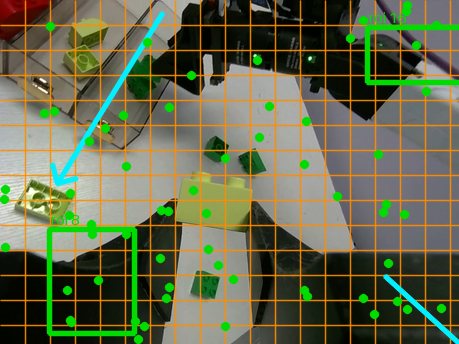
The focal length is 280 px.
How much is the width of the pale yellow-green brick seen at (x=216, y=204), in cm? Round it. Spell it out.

Two centimetres

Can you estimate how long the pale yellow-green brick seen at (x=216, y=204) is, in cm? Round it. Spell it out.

Three centimetres

